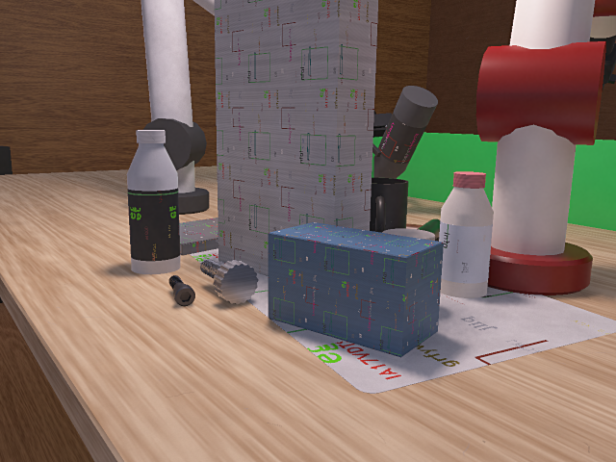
Query: Which is farther out, the bolt located at (182, 292) or the bottle located at (153, 207)?
Result: bottle
Query: Distance between the spot at (363, 43) and the bottle located at (153, 207) please
(Unit: inches) Just the number.
Result: 10.7
Query: What's the distance from my viewpoint to the spot at (421, 163)? (Unit: inches) Just the number.
Result: 47.1
Query: Measure how far the bolt located at (182, 292) and the box located at (355, 285) are from each other. (Unit: inches) Just the number.
Result: 6.7
Query: Checking: how far is the box located at (355, 285) from my camera right now? (Unit: inches) Just the number.
Result: 16.3
Query: How far back from the lens is the spot at (307, 318)? (Unit: inches) Just the number.
Result: 17.6
Query: what is distance between the spot at (118, 439) and the spot at (421, 163)
(Unit: inches) Just the number.
Result: 39.3
